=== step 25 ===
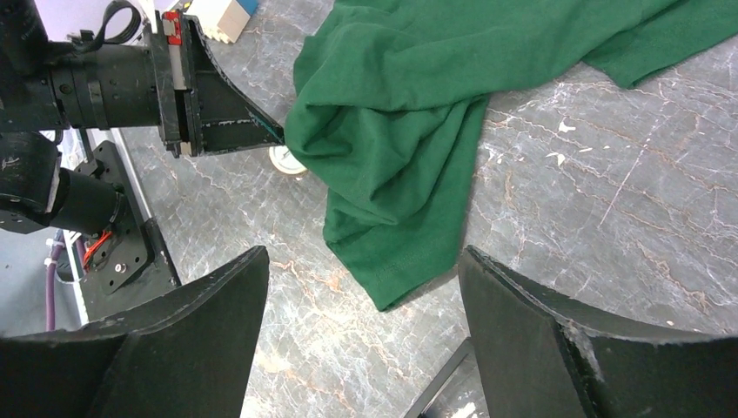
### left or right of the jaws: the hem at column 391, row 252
right

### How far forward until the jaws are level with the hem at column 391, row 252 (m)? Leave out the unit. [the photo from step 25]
0.075

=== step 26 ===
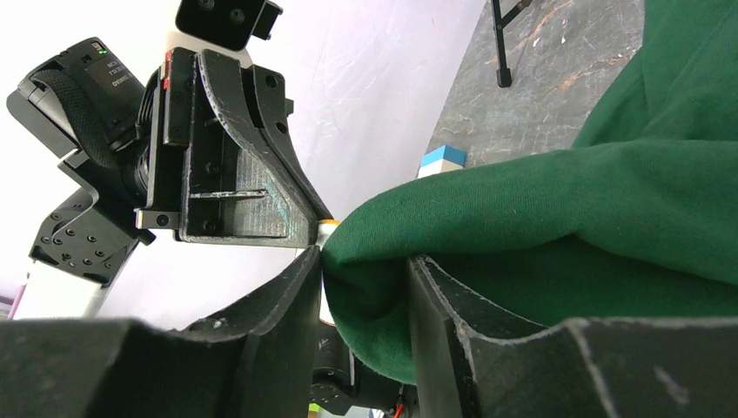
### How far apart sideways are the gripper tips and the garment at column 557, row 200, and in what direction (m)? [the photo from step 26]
right by 0.063

